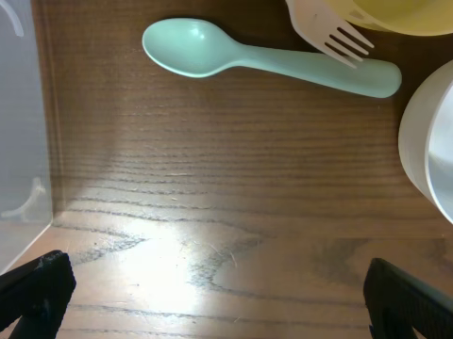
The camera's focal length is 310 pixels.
### Camera distance of the fork at (318, 23) (m)?
0.183m

### Camera distance of the pale green spoon at (189, 45) (m)?
0.181m

### State whether the fork at (318, 23) appears left or right of the gripper.
Right

### What's the planar correction from the current tool axis to the pale green spoon at (189, 45) (m)?
Left 0.016m and up 0.062m

### Self-check: in my camera frame, up or down to aim at the fork at (318, 23)?
Up

